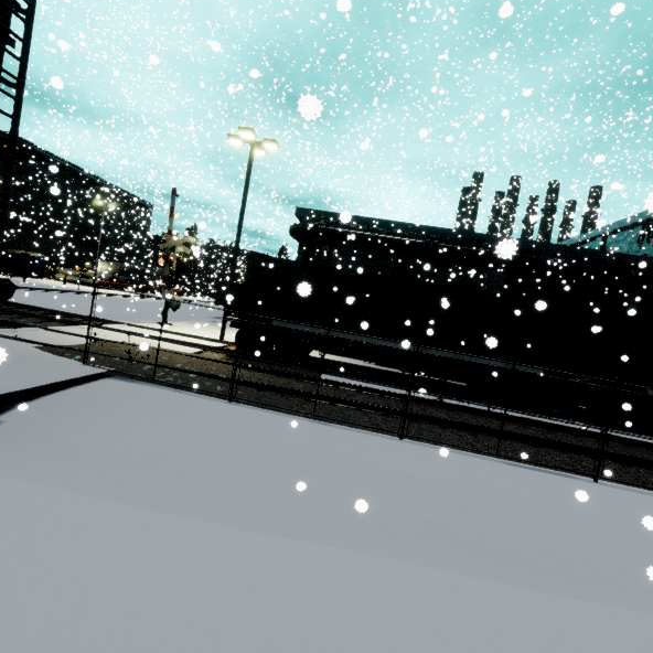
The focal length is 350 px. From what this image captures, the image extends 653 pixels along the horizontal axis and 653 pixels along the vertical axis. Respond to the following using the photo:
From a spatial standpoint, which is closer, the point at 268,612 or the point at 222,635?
the point at 222,635

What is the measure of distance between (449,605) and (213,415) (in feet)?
18.3

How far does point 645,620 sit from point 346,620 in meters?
3.09

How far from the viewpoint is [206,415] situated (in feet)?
24.6

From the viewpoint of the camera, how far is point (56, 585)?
2812mm

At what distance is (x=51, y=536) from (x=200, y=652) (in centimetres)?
187

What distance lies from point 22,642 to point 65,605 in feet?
0.96

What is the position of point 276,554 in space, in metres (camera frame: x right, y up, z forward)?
(-0.50, -2.27, 3.57)

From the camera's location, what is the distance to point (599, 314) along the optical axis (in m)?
13.2

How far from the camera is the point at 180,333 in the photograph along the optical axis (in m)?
16.7

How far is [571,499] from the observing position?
6.51 m

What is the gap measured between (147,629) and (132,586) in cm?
44

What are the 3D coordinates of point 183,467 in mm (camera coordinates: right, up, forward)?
(-2250, -2213, 5601)

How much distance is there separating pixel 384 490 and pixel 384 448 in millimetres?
1626

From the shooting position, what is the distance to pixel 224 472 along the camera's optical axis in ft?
18.5

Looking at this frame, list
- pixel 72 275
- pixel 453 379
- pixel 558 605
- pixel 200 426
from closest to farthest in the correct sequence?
pixel 558 605 → pixel 200 426 → pixel 453 379 → pixel 72 275

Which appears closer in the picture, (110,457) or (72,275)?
(110,457)

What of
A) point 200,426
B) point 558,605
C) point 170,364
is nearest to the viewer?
point 558,605

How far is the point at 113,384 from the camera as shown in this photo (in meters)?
8.49

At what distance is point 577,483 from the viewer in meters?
7.31

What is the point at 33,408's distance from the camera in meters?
6.65

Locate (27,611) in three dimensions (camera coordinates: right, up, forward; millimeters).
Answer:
(-2153, -2049, 2576)

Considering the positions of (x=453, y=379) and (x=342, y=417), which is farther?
(x=453, y=379)
